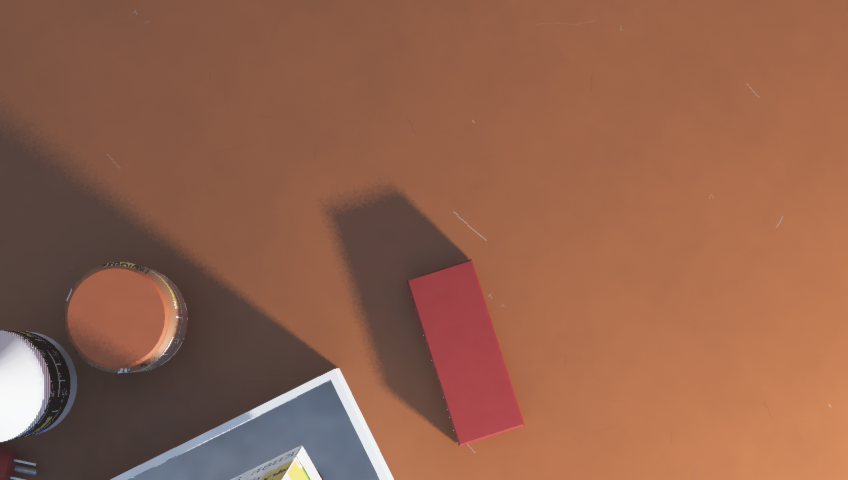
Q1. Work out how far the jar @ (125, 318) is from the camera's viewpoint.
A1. 1.95 m

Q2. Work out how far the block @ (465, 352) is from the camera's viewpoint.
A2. 2.06 m

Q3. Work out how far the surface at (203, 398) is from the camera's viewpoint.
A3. 2.09 m

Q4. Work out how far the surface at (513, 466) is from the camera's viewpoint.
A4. 2.08 m

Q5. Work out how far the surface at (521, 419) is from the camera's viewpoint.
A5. 2.06 m

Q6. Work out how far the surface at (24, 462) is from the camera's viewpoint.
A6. 2.06 m

